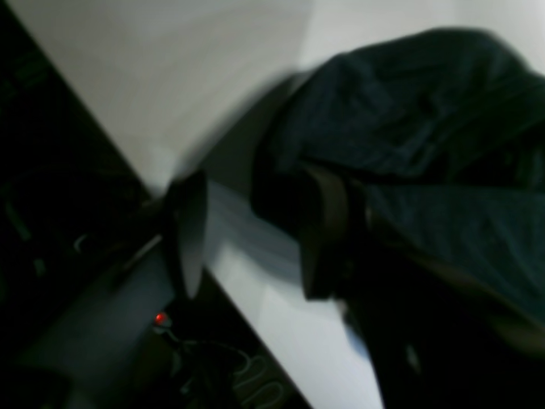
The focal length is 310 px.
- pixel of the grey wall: not visible
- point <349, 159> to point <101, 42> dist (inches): 5
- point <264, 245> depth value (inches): 6
